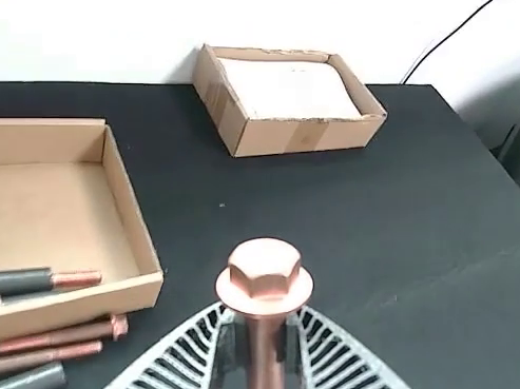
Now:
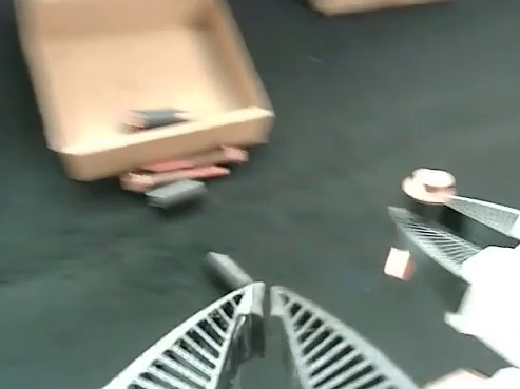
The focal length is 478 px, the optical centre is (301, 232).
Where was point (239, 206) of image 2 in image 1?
out of view
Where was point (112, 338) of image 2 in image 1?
out of view
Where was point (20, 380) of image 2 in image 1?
out of view
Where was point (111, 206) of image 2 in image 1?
out of view
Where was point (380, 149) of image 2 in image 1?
hidden
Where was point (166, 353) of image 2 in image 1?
on the gripper
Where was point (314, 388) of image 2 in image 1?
on the gripper
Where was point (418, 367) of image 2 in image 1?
out of view
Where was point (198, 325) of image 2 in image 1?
on the gripper
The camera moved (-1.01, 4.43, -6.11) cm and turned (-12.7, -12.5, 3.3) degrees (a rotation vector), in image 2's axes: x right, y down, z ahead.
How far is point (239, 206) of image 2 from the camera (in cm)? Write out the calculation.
Match in image 1: out of view, so can't triangulate
Depth ≈ 38.0 cm
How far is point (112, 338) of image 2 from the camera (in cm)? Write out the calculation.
Match in image 1: out of view, so can't triangulate
Depth ≈ 31.6 cm
